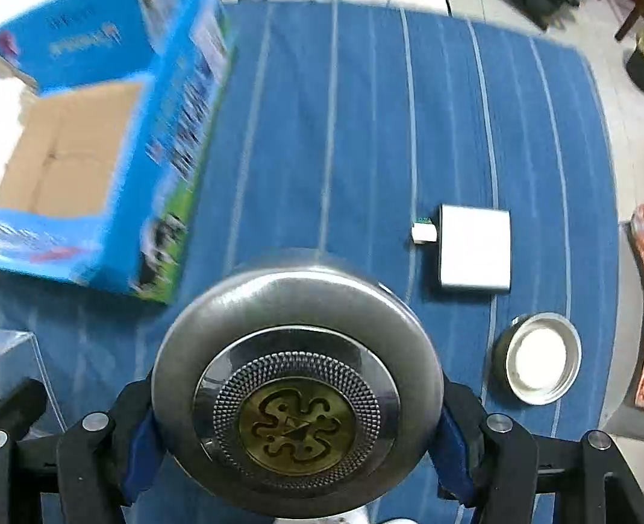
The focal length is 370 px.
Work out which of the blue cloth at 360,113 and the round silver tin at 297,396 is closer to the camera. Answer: The round silver tin.
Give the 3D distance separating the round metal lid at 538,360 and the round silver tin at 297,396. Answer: 23.8 cm.
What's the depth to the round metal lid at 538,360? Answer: 24.0 cm.
